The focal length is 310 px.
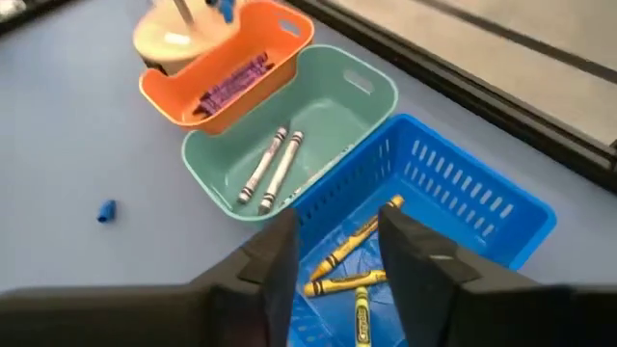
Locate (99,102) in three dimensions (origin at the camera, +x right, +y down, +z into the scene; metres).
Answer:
(-0.246, -0.082, 0.370)

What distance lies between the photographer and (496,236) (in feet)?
0.678

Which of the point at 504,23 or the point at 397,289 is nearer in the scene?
the point at 397,289

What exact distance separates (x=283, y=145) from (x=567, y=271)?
8.99 inches

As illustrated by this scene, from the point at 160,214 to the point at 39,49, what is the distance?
384 mm

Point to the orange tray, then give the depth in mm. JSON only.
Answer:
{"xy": [231, 82], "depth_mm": 337}

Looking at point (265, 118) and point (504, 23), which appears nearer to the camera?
point (265, 118)

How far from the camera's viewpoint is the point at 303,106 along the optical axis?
0.303 m

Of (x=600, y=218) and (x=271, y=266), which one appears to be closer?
(x=271, y=266)

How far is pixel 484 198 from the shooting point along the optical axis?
0.660ft

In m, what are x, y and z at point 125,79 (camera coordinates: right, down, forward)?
(-0.224, -0.114, 0.386)

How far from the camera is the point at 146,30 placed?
372 mm

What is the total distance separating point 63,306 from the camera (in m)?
0.035

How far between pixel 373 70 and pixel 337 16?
150 mm

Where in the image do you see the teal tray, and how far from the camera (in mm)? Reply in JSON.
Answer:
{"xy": [275, 165], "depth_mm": 279}

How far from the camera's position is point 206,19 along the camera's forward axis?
14.26 inches

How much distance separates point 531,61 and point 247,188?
1.386 meters

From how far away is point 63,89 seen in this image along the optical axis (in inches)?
15.54

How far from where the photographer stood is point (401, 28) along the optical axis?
145.2 cm

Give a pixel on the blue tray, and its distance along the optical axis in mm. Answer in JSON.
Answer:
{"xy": [333, 306], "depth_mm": 214}
